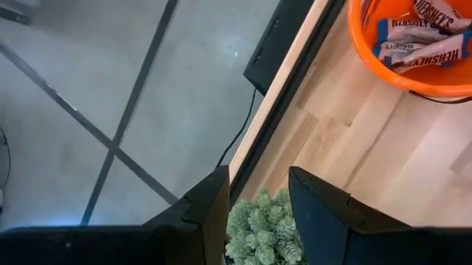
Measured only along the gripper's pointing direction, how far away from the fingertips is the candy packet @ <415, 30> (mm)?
229mm

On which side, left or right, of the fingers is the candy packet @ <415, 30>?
right

